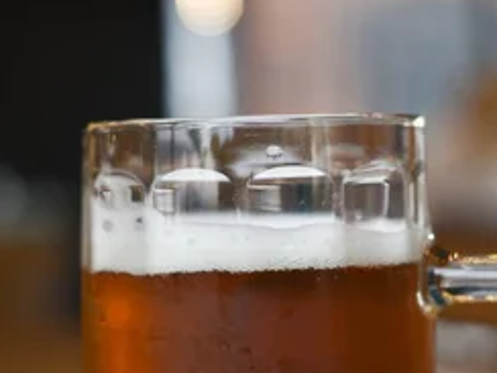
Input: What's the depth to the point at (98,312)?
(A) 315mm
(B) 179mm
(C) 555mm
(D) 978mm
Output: C
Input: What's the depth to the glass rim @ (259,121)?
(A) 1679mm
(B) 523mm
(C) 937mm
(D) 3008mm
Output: B
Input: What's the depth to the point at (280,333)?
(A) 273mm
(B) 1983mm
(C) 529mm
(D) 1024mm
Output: C
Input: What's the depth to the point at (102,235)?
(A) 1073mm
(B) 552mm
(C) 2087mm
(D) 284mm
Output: B
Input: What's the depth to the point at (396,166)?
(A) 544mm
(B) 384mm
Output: A
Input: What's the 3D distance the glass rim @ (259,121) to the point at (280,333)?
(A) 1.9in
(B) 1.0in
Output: A
